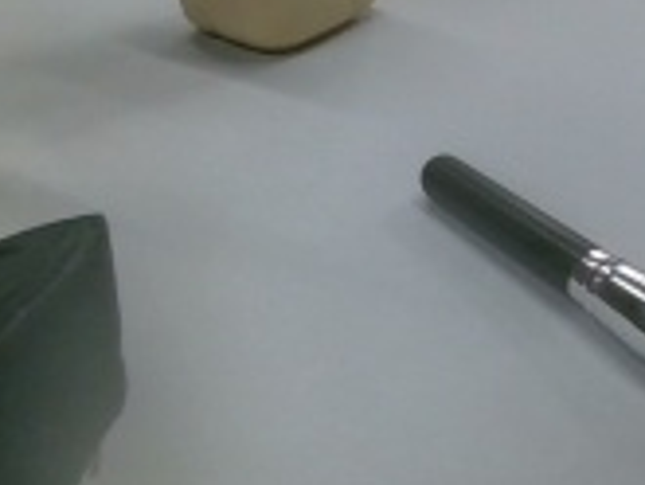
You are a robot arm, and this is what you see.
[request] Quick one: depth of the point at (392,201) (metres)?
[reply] Approximately 0.295 metres
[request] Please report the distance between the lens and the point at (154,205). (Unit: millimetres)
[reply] Approximately 316 millimetres
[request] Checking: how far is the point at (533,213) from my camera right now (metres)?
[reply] Approximately 0.251 metres
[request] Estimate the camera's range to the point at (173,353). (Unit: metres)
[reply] Approximately 0.250 metres
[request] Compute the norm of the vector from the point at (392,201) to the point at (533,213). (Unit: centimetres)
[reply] Approximately 6.0 centimetres
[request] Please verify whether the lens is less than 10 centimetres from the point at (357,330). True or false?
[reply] False
